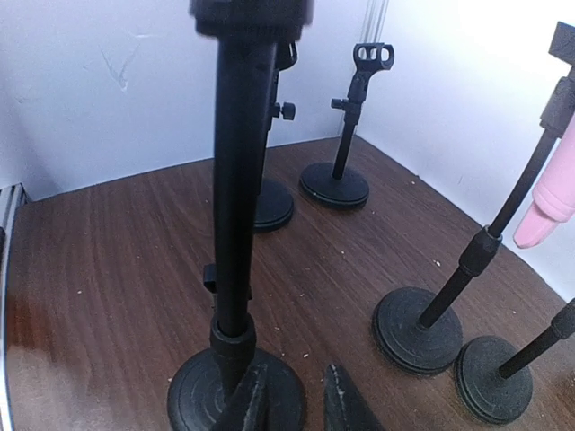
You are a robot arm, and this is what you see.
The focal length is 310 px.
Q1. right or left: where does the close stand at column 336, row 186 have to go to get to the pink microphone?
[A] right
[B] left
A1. A

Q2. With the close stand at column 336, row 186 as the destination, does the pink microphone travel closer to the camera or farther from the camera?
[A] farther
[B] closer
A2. A

